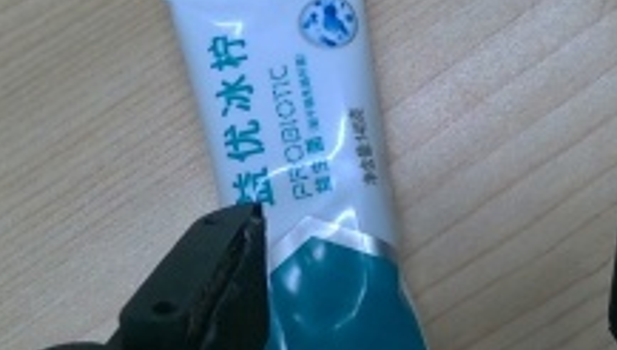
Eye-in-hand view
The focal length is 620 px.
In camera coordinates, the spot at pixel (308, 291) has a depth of 123 mm.
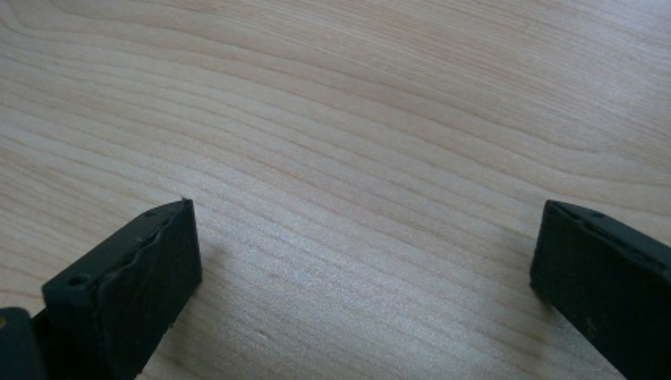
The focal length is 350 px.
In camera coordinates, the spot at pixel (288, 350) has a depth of 89 mm.
